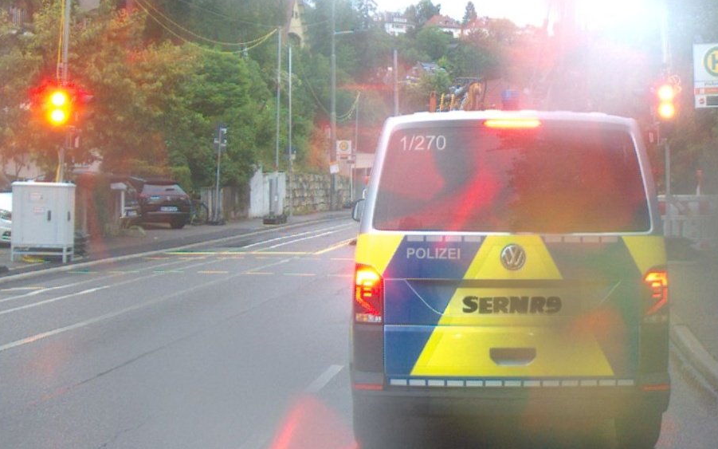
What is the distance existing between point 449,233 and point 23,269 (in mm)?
15697

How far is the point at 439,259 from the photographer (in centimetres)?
703

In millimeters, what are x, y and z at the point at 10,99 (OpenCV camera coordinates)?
(-8192, -2827, 31298)

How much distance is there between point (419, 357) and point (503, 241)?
0.76 metres

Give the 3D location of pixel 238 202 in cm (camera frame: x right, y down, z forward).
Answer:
(-408, -73, 4470)

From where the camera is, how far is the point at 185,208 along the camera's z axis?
122ft

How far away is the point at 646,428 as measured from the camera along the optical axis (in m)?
7.08

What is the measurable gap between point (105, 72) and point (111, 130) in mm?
1214

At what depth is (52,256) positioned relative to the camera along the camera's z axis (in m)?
23.7

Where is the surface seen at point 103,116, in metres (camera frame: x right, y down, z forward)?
(-5.59, -2.26, 28.97)

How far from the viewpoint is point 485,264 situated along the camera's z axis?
695cm

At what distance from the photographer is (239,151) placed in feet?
145

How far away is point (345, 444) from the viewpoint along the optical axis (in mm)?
6993

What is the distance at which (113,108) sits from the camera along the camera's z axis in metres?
28.9

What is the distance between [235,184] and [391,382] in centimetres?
3802

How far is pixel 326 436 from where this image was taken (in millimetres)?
8066

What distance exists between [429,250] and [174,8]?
43419 mm
